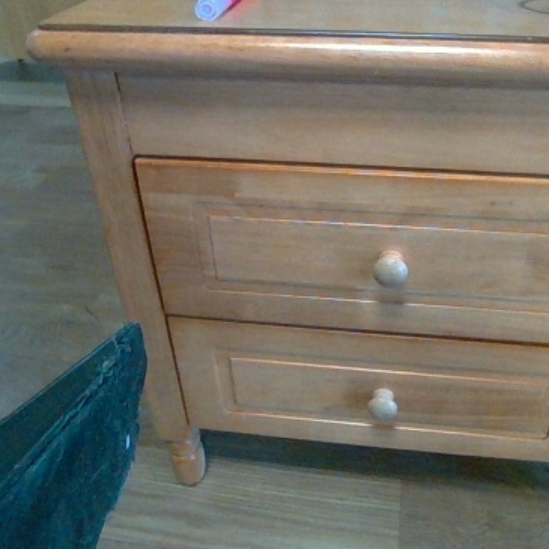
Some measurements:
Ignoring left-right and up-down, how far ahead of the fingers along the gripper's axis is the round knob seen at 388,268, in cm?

That'd be 26.8 centimeters.

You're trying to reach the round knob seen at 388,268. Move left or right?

Right, I think.

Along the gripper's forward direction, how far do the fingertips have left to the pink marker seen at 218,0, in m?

Around 0.318 meters to go.

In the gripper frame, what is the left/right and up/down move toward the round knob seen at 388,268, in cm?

It's 3.1 centimeters right and 18.2 centimeters down in the gripper's frame.

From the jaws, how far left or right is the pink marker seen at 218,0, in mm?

Roughly 81 millimeters left.

